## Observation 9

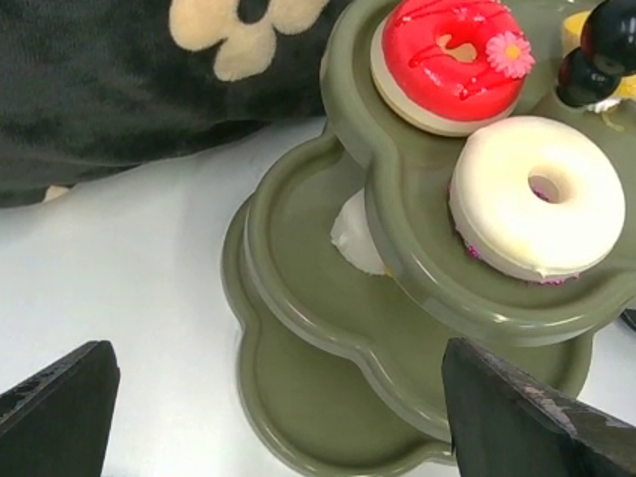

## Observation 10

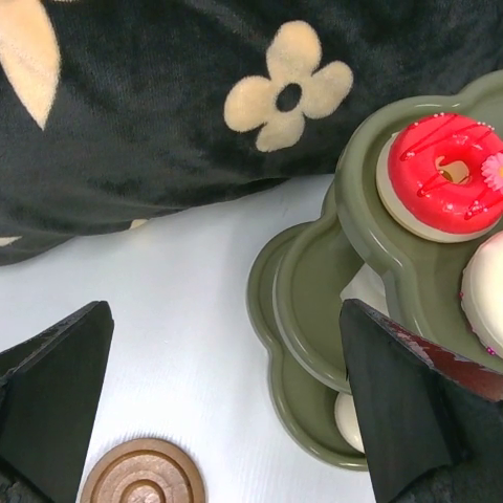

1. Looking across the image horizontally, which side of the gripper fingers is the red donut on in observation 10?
right
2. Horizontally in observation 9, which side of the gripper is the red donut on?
right
